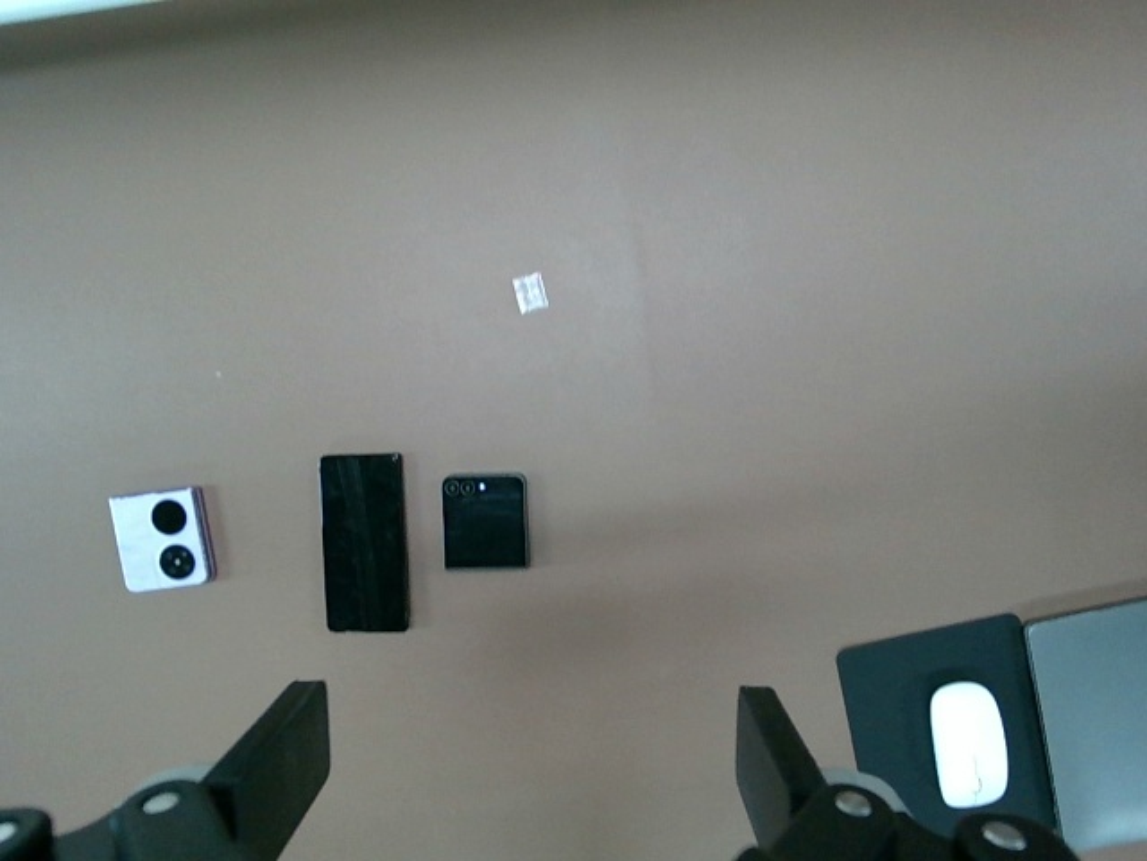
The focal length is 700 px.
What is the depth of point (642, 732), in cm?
61.8
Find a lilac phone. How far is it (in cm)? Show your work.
Position in the image: (163, 540)
Edges: (155, 493), (167, 587)
Size in the image = sqrt((167 - 155)**2 + (587 - 493)**2) = 95 px
Actual size ~ 8.4 cm
Distance from the camera = focal length * actual size / size in the image = 700 * 8.4 / 95 = 61.9 cm
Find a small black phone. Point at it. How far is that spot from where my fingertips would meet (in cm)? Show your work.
Where the fingertips would meet: at (535, 701), depth ~ 16.4 cm
Small black phone: at (486, 522), depth ~ 60.2 cm
Forward = object depth - fingertip depth = 60.2 - 16.4 = 43.8 cm
Right of the fingertips ~ -7.0 cm
Down from the fingertips ~ 1.1 cm
Distance = sqrt(forward**2 + right**2 + down**2) = sqrt(43.8**2 + (-7.0)**2 + 1.1**2) = 44.4 cm
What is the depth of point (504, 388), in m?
0.59
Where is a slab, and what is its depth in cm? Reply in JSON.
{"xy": [364, 542], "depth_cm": 60.1}
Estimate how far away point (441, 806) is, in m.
0.63
